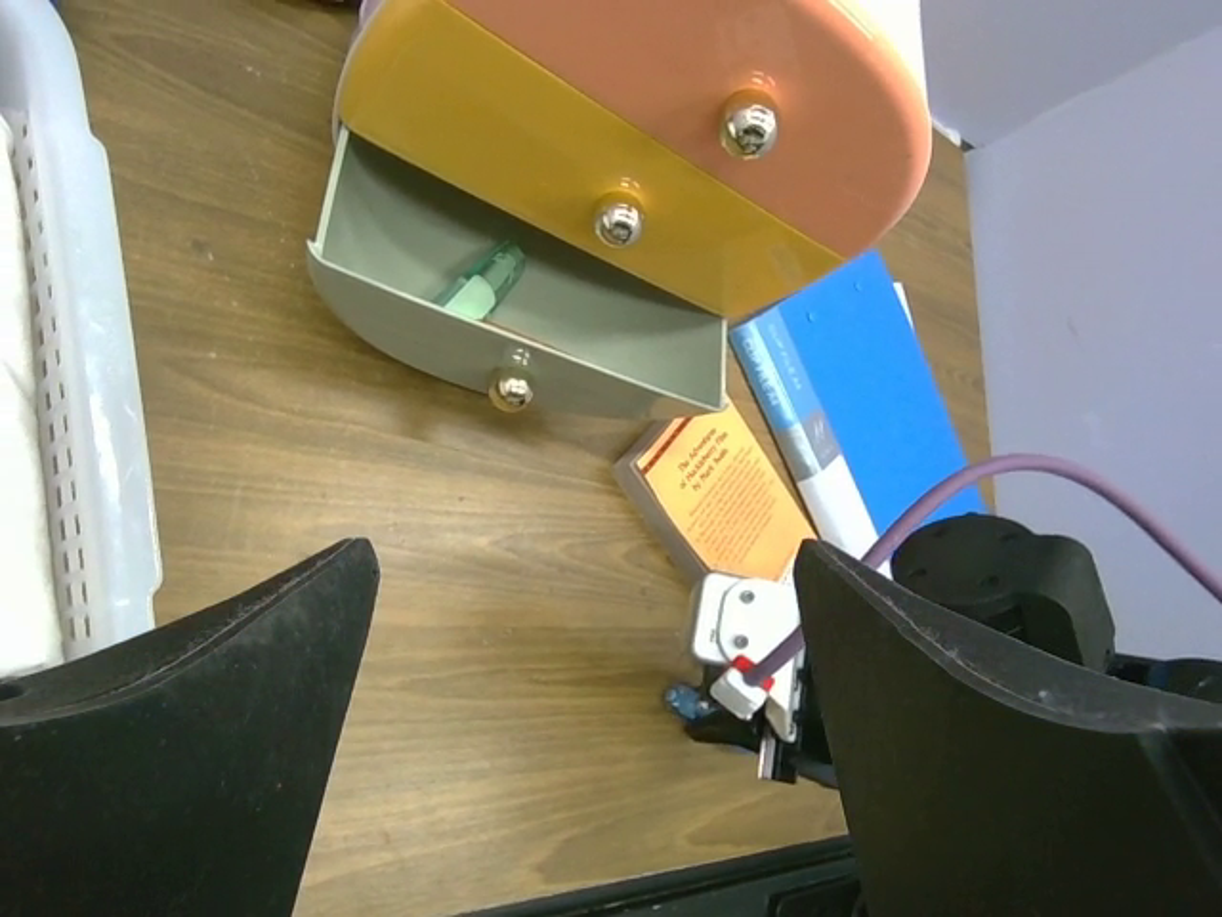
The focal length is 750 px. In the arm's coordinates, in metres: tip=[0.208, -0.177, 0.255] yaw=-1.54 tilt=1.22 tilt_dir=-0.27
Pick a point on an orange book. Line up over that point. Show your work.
Orange book: pixel (697, 476)
Where the gripper would land: (267, 610)
Offset right in the image ≈ 0.245 m
Offset up in the image ≈ 0.091 m
Image right, in the arm's axes = (cos(yaw), sin(yaw)) = (cos(-1.54), sin(-1.54)) = (0.031, -1.000)
Image up, in the arm's axes = (-sin(yaw), cos(yaw)) = (1.000, 0.031)
Move = offset right · image right + offset up · image up = 0.245 · (0.031, -1.000) + 0.091 · (1.000, 0.031) = (0.099, -0.242) m
New position = tip + move = (0.208, -0.177) + (0.099, -0.242) = (0.307, -0.419) m
Length of the move = √(0.099² + (-0.242)²) = 0.261 m
Lined up already (within 0.02 m)? 0.261 ≥ 0.02, so no
